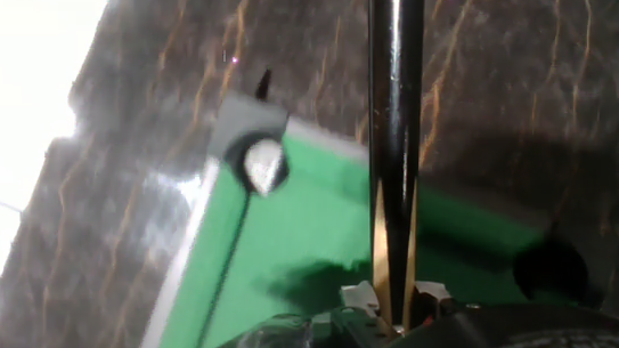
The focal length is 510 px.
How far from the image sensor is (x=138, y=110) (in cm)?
35.7

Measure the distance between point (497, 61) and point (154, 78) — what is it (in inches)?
9.44

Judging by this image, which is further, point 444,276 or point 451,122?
point 451,122

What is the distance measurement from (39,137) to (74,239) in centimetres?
7.4

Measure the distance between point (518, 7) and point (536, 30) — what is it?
0.02 meters

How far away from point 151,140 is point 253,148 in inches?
3.06

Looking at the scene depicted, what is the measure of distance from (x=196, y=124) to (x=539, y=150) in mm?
240

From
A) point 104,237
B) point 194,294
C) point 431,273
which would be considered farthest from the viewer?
point 104,237

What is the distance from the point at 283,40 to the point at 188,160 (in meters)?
0.11

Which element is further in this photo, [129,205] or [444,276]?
[129,205]

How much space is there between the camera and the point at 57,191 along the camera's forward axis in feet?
1.16

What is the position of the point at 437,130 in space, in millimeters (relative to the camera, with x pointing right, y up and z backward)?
(89, 30, -363)

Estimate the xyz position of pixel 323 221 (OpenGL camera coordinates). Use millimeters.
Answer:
(8, -28, -302)

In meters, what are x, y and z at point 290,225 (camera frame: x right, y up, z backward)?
(-0.011, -0.030, -0.301)

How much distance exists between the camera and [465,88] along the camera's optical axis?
36.5 cm

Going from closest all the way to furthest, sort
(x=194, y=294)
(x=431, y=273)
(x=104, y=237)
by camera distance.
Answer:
(x=194, y=294) → (x=431, y=273) → (x=104, y=237)

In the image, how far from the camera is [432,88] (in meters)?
0.36

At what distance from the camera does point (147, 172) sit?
1.162ft

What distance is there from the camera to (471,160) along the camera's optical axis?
14.26 inches

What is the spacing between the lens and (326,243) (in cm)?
30.1

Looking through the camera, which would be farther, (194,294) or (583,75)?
(583,75)

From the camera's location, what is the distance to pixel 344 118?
1.184 ft

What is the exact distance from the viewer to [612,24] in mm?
370
